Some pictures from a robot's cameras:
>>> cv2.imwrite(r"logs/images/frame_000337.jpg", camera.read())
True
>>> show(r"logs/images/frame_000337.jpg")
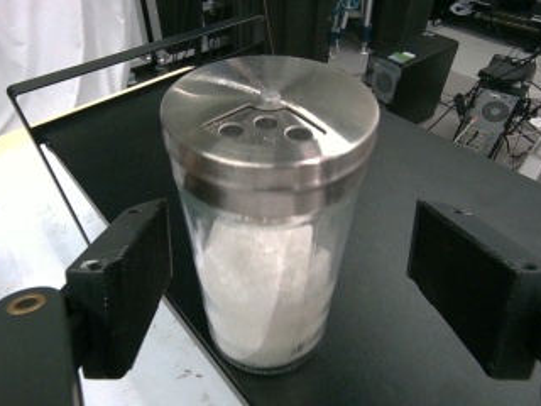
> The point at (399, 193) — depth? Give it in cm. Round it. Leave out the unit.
21
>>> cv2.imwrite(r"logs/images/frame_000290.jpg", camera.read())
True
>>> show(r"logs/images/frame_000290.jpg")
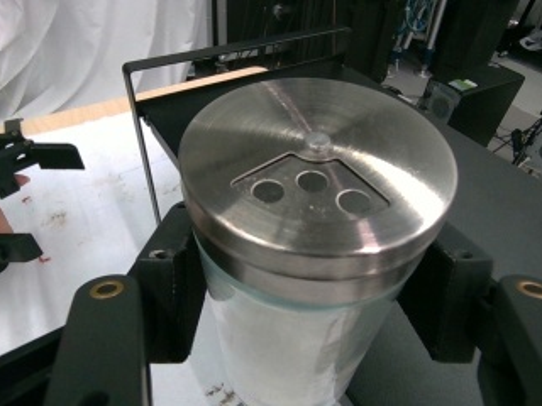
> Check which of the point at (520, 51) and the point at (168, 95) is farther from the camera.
point at (520, 51)
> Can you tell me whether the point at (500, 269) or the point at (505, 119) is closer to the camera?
point at (500, 269)
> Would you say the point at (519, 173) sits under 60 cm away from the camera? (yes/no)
Yes.
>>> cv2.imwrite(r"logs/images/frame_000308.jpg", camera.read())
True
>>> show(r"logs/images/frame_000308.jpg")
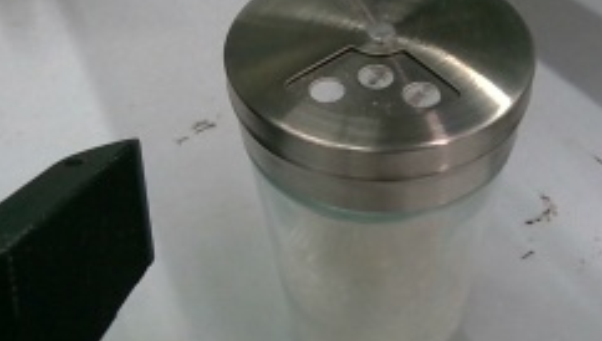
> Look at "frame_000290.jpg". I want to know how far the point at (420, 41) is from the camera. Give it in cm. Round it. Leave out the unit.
235
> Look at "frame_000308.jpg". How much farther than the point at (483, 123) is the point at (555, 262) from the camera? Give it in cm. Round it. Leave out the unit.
9
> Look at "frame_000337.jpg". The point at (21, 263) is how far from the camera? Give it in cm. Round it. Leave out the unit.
35
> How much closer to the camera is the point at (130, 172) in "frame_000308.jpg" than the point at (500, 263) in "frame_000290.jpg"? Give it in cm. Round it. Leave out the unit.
11
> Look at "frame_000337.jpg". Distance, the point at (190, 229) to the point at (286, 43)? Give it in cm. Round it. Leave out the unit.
198
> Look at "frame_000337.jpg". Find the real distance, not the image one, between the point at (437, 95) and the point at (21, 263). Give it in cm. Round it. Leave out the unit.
180
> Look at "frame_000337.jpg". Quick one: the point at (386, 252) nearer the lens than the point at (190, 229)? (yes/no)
No.
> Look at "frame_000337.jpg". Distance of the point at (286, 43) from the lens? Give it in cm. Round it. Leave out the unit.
189
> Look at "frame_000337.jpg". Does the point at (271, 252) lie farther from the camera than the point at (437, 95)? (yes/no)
No.
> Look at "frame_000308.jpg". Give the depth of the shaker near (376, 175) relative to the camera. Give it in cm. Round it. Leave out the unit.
7
